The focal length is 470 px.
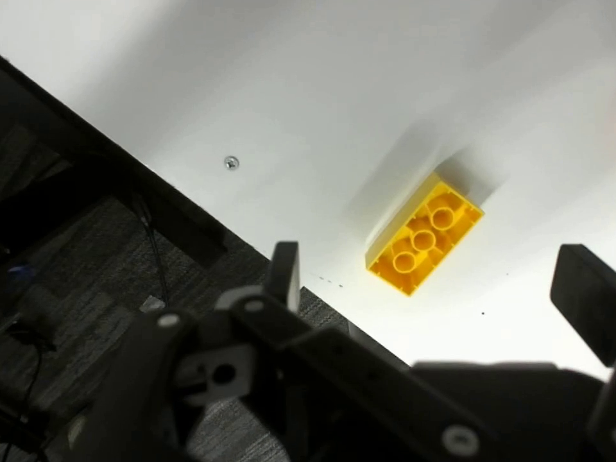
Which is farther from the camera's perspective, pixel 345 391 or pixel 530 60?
pixel 530 60

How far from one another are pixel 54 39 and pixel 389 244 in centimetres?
20.0

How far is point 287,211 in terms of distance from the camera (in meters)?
0.273

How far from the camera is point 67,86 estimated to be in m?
0.256

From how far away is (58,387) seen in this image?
1.367 m

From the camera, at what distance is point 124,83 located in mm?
253

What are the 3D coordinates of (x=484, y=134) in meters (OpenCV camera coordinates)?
(0.096, -0.052, 0.249)

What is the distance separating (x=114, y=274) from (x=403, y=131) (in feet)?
3.728

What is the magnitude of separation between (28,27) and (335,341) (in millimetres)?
244

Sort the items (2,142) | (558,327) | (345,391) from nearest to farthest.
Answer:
1. (345,391)
2. (558,327)
3. (2,142)

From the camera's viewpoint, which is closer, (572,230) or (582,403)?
(582,403)

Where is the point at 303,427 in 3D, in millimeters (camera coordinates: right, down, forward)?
(-1, 41, 98)

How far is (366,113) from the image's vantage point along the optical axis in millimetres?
249

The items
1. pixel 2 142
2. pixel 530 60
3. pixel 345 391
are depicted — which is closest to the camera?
pixel 345 391

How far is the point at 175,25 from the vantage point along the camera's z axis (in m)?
0.240

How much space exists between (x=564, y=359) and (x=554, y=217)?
0.103 metres

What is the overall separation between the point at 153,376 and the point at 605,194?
26.2 centimetres

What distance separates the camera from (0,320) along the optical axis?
130.1 cm

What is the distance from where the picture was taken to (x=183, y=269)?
120.5cm

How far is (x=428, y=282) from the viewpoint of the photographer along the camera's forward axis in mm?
284

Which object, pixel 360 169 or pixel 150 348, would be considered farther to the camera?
pixel 360 169

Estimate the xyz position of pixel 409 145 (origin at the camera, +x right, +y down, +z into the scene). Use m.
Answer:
(0.055, -0.046, 0.253)

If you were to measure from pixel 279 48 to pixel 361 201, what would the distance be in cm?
9.2
